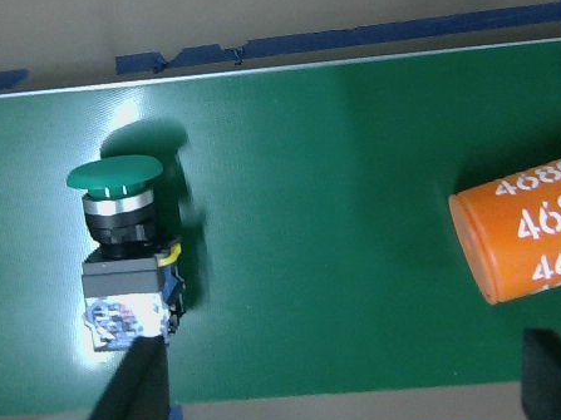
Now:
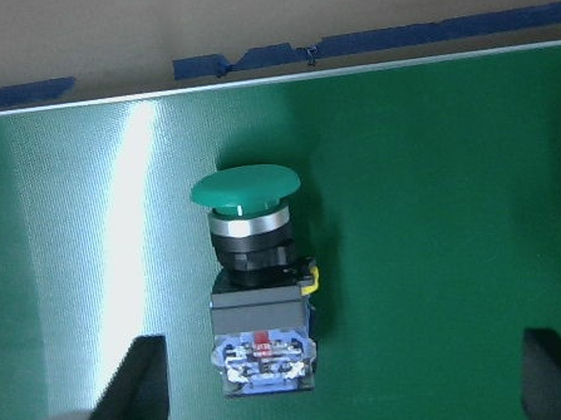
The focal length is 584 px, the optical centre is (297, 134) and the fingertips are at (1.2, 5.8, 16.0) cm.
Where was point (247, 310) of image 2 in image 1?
[112, 277]
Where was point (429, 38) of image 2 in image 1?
[342, 43]
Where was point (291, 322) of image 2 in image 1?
[148, 289]
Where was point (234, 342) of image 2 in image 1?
[101, 304]
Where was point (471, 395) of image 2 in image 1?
[315, 357]
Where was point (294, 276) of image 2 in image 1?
[153, 250]
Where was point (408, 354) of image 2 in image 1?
[263, 319]
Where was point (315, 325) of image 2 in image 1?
[182, 292]
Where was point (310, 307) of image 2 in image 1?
[177, 277]
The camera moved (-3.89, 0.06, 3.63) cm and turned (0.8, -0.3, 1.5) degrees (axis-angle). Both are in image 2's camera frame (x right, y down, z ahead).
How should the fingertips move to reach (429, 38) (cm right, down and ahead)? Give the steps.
Match in image 1: (342, 43)
Lens distortion: small
With the camera's turn undone = (342, 43) rotated by (-0.8, 0.3, -1.5) degrees = (343, 50)
Parallax in x = 343 - 429 = -86 px
Pixels from centre = 343 - 297 = 46 px
Depth = (focal length × move right - pixels from centre × move ahead) / parallax = (584 × (-3.89) - 46 × 3.63) / (-86) = (-2271.76 - 166.98) / (-86) = -2438.74 / (-86) = 28.4 cm
Right of the camera = (x - centre x) × depth / focal length = (429 - 297) × 28.4 / 584 = 6.4 cm
Down from the camera = (y - centre y) × depth / focal length = (38 - 134) × 28.4 / 584 = -4.7 cm
From the fingertips = (right, down, depth) - fingertips = (6.4, -4.7, 28.4) - (1.2, 5.8, 16.0) = (5.2, -10.5, 12.4) cm
Between the fingers? no
